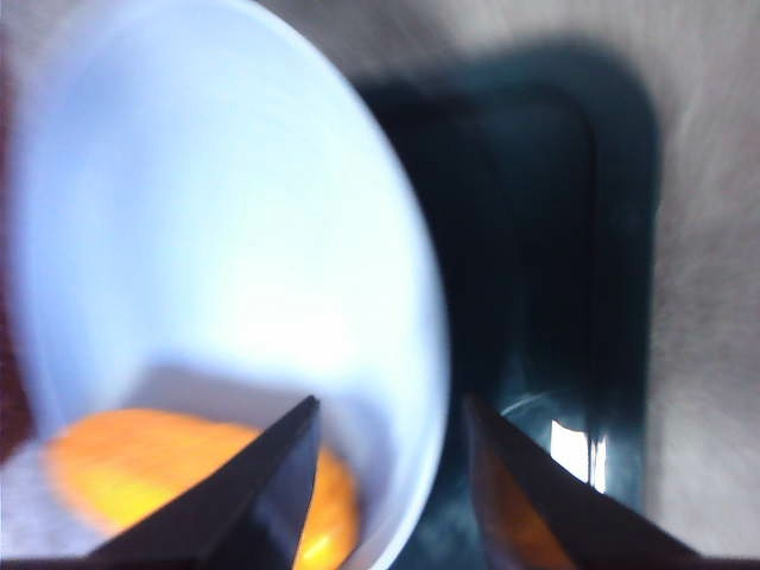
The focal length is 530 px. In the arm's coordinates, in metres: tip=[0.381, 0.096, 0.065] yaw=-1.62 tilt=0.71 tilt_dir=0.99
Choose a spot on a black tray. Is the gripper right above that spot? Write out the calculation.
Black tray: at (526, 147)
Spot straight below the gripper: (437, 395)
Offset right in the picture ≈ 0.018 m
Offset up in the picture ≈ 0.064 m
Picture right, in the arm's axes = (cos(yaw), sin(yaw)) = (cos(-1.62), sin(-1.62)) = (-0.049, -0.999)
Picture up, in the arm's axes = (-sin(yaw), cos(yaw)) = (0.999, -0.049)
Move = offset right · picture right + offset up · picture up = 0.018 · (-0.049, -0.999) + 0.064 · (0.999, -0.049) = (0.063, -0.021) m
Goal = tip + move = (0.381, 0.096) + (0.063, -0.021) = (0.444, 0.075) m
Length of the move = √(0.063² + (-0.021)²) = 0.066 m
Lined up (within 0.02 m)? 0.066 ≥ 0.02, so no
